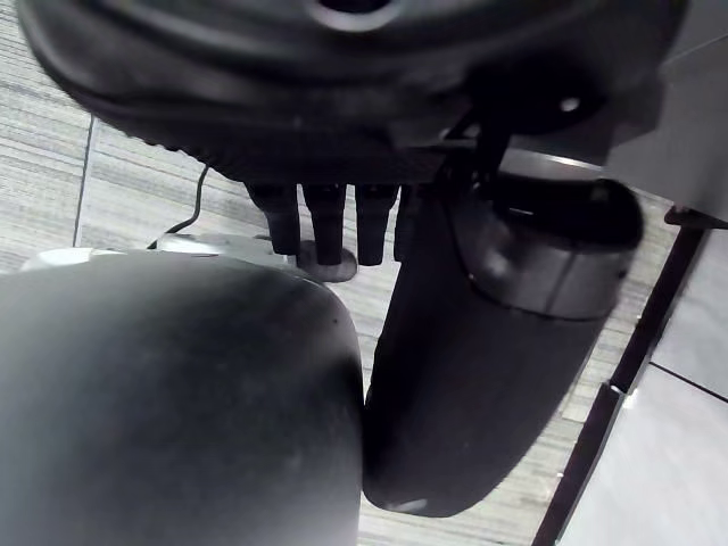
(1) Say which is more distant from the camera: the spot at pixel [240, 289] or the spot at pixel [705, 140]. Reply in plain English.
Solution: The spot at pixel [705, 140] lies farther out.
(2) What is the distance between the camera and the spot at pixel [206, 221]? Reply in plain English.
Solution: That's 23 inches.
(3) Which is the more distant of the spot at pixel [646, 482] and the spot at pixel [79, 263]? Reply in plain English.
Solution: The spot at pixel [646, 482] is the farther one.
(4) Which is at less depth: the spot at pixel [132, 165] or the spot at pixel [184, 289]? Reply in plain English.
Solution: Looks like the spot at pixel [184, 289].
